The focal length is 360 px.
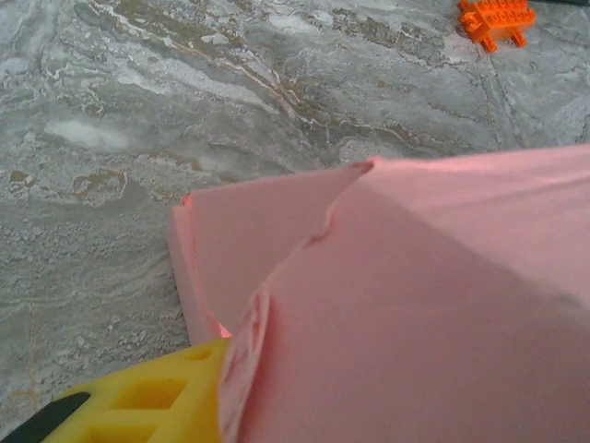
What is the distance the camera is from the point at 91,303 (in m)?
0.145

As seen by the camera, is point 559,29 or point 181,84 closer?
point 181,84

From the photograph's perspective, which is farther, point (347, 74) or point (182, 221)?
point (347, 74)

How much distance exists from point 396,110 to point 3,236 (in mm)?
242

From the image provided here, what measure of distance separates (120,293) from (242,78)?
0.452ft

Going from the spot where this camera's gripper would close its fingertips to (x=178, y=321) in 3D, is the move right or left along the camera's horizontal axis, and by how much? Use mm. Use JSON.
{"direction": "left", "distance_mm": 54}

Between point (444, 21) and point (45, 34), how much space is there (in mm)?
324

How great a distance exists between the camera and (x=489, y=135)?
0.306m

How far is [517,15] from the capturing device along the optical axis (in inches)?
14.12

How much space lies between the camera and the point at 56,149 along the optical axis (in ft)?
0.518

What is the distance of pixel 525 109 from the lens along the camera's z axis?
349mm

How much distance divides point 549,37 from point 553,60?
4.1 centimetres

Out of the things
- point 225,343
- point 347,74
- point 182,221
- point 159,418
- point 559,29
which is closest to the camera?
point 159,418

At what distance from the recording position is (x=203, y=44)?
8.29 inches

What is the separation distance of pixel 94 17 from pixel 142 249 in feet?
0.420

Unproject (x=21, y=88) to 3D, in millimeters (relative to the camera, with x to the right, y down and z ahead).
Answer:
(-125, -60, 160)

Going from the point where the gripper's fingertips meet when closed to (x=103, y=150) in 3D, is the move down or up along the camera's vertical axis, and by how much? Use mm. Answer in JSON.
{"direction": "up", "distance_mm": 68}

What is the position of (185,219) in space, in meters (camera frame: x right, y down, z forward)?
(-0.049, -0.001, 0.155)

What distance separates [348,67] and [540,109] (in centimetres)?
23.3

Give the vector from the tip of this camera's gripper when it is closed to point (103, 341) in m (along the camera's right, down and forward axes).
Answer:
(-0.079, 0.012, 0.049)

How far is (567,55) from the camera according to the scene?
436 millimetres

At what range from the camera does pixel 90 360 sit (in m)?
0.138

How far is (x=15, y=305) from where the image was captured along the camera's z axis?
0.439ft

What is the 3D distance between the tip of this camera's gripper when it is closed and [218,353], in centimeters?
2.5

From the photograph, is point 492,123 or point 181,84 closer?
point 181,84

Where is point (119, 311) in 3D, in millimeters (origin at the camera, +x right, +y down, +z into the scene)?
(-74, 37, 148)

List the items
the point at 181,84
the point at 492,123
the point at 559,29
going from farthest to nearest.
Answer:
the point at 559,29 > the point at 492,123 > the point at 181,84
